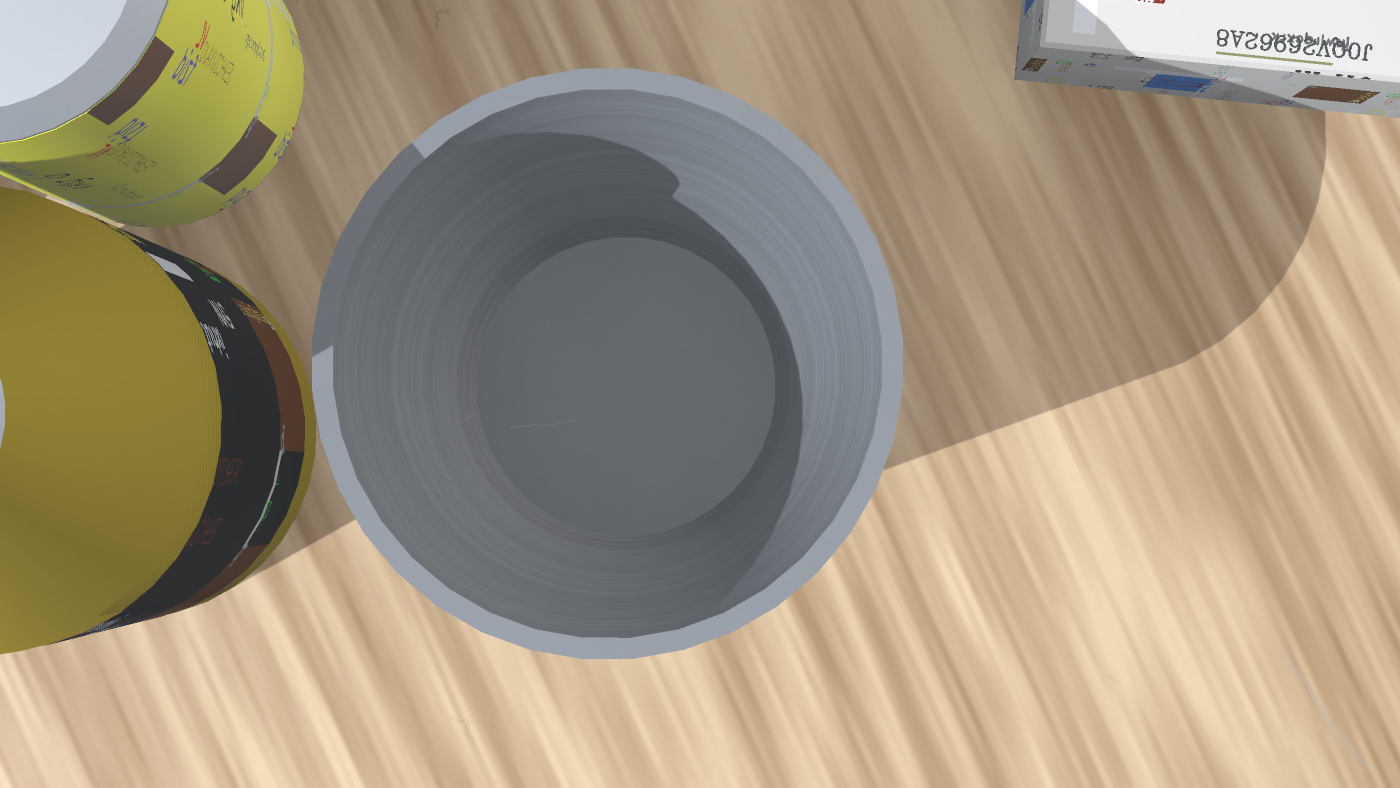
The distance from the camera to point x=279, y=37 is 48.2 centimeters.
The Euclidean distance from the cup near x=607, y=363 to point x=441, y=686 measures 6.4 centimeters.
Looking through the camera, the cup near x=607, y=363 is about 51.0 centimeters away.
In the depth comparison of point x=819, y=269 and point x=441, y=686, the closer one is point x=819, y=269.
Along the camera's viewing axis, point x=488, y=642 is 51.3 centimeters out.
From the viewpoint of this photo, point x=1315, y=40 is 47.5 centimeters away.
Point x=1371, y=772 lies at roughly 51.2 centimeters from the camera.
